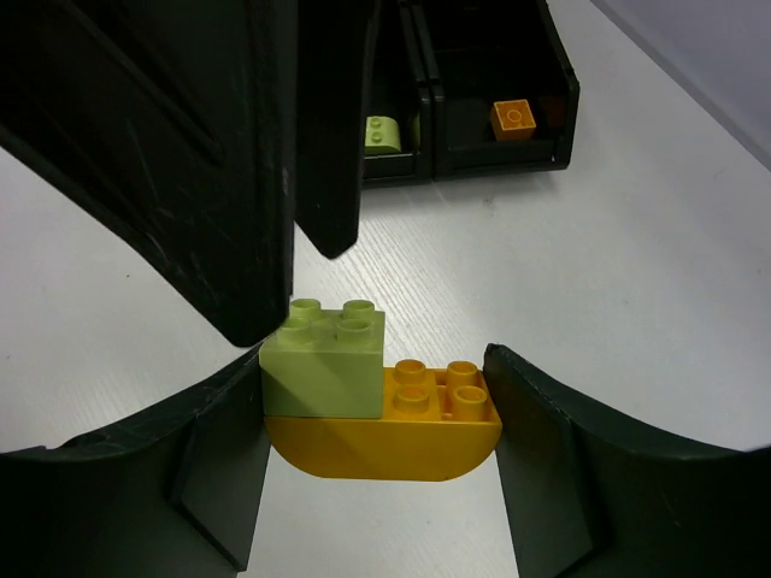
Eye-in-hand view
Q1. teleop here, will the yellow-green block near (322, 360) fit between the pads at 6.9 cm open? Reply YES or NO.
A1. YES

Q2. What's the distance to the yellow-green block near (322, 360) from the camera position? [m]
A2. 0.120 m or so.

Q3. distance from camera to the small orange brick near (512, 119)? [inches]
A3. 17.1 in or so.

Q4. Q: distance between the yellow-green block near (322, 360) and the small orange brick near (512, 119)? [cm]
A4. 38.3 cm

